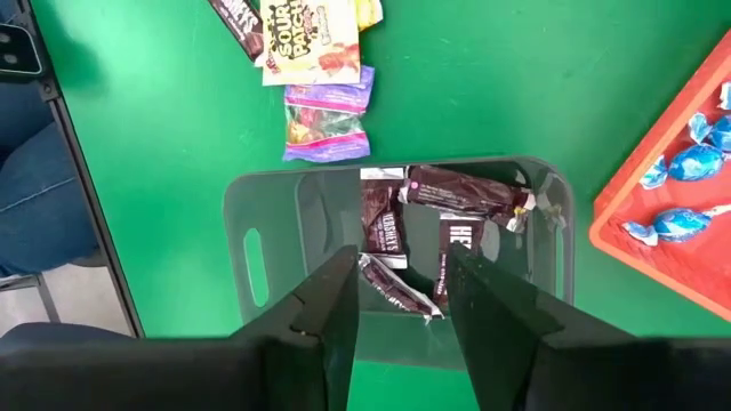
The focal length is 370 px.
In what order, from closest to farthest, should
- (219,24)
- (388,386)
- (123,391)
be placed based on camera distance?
(123,391), (219,24), (388,386)

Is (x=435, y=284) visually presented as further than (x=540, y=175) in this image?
Yes

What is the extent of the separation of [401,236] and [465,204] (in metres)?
0.052

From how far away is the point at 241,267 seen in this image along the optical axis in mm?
245

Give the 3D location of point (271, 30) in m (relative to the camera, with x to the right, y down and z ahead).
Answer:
(-0.066, -0.124, 0.264)

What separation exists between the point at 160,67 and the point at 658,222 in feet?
1.272

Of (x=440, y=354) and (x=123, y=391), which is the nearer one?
(x=123, y=391)

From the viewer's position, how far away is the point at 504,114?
9.74 inches

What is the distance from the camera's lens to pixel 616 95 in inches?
8.90

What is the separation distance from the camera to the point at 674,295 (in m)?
0.239

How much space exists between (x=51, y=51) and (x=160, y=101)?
13.2 cm

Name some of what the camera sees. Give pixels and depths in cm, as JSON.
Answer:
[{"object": "orange tray", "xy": [674, 217], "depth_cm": 21.5}, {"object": "grey bin", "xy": [263, 228], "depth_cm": 26.5}]

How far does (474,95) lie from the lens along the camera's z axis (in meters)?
0.250

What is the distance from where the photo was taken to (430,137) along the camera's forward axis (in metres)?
0.265

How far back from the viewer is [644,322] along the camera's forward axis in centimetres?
24.8

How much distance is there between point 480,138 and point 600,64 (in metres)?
0.082

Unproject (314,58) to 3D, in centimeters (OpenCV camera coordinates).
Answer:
(-3.5, -10.1, 26.0)

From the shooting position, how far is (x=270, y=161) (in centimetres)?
30.8
